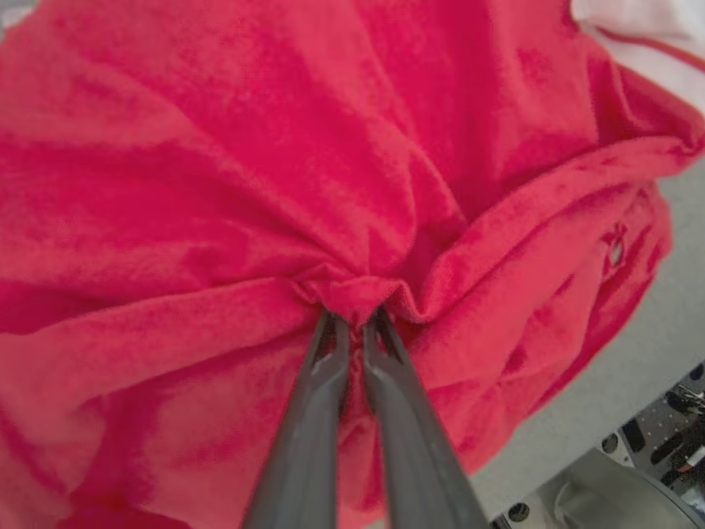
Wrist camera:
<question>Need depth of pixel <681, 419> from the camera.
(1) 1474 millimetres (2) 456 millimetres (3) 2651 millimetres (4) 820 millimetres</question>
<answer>2</answer>
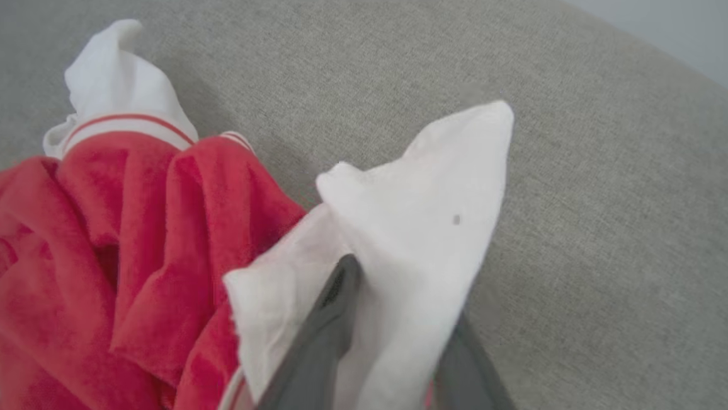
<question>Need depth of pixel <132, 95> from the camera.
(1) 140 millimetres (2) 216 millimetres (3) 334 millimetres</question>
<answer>1</answer>
